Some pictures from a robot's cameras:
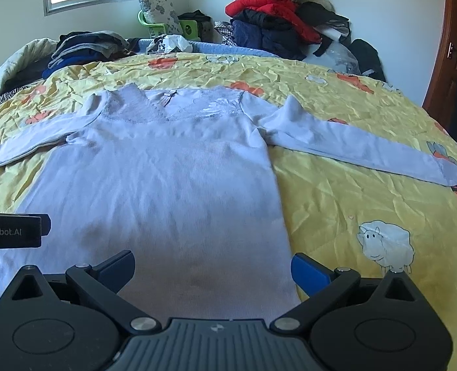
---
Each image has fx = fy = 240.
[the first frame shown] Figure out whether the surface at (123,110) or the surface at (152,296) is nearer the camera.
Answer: The surface at (152,296)
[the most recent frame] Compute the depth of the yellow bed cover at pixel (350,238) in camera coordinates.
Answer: About 21.4 cm
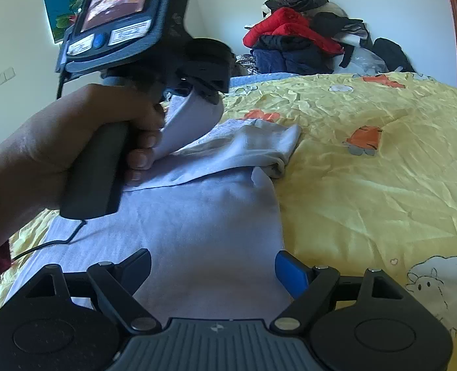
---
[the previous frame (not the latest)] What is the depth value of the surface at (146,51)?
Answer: About 85.9 cm
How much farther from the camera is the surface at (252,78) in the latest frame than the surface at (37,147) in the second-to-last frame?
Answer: 53.7 cm
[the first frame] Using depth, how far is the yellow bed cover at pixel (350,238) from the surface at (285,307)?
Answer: About 10.1 cm
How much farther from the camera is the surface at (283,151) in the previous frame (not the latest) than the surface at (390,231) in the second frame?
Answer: 15.8 cm
